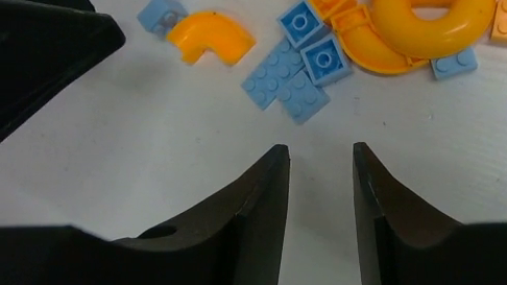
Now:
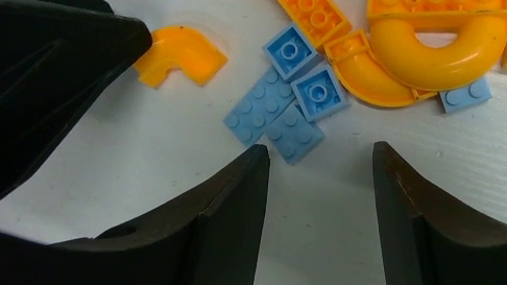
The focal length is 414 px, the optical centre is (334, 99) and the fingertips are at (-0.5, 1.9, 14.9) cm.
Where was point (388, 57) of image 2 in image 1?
[386, 29]
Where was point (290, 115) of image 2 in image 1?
[298, 79]
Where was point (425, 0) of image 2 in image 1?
out of view
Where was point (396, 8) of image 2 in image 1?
out of view
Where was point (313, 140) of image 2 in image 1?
[318, 101]
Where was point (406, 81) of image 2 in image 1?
[401, 50]
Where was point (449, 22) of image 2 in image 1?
out of view
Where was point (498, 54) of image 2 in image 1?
[484, 26]
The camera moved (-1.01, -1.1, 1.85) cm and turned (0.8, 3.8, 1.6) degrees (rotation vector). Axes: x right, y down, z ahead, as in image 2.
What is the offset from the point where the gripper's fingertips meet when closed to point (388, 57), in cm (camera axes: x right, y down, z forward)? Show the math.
In image 1: (386, 29)
Lens distortion: small
Corrected for the turn = (386, 29) rotated by (-0.8, -3.8, -1.6) degrees = (356, 34)
Parallax in x = 356 - 388 = -32 px
Pixels from centre = 356 - 334 = 22 px
Depth = (focal length * move right - pixels from centre * move ahead) / parallax = (414 * (-1.01) - 22 * 1.85) / (-32) = (-418.14 - 40.7) / (-32) = -458.84 / (-32) = 14.3 cm
Right of the camera = (x - centre x) * depth / focal length = (388 - 334) * 14.3 / 414 = 1.9 cm
Down from the camera = (y - centre y) * depth / focal length = (57 - 99) * 14.3 / 414 = -1.5 cm
Offset = (right, down, depth) - fingertips = (1.9, -1.5, 14.3) - (-0.5, 1.9, 14.9) = (2.4, -3.4, -0.6) cm
Between the fingers? no
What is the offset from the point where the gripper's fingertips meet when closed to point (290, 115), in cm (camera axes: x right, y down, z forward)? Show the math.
In image 1: (298, 79)
Lens distortion: small
Corrected for the turn = (298, 79) rotated by (-0.8, -3.8, -1.6) degrees = (270, 86)
Parallax in y = 86 - 115 = -29 px
Pixels from centre = 86 - 99 = -13 px
Depth = (focal length * move down - pixels from centre * move ahead) / parallax = (414 * (-1.1) - (-13) * 1.85) / (-29) = (-455.4 - (-24.05)) / (-29) = -431.35 / (-29) = 14.9 cm
Right of the camera = (x - centre x) * depth / focal length = (290 - 334) * 14.9 / 414 = -1.6 cm
Down from the camera = (y - centre y) * depth / focal length = (115 - 99) * 14.9 / 414 = 0.6 cm
Offset = (right, down, depth) - fingertips = (-1.6, 0.6, 14.9) - (-0.5, 1.9, 14.9) = (-1.1, -1.3, 0.0) cm
Between the fingers? maybe
